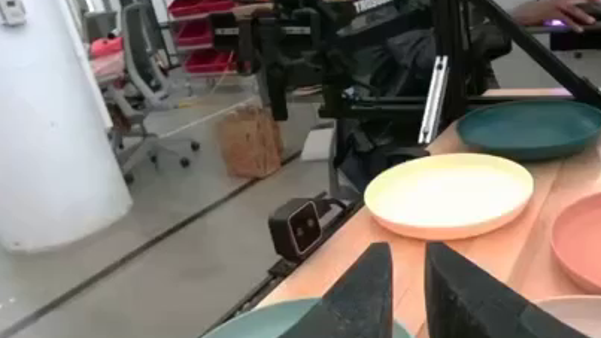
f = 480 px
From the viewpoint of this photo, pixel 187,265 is 2.11 m away.
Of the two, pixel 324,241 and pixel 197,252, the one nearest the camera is pixel 324,241.
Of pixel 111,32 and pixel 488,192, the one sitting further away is pixel 111,32.
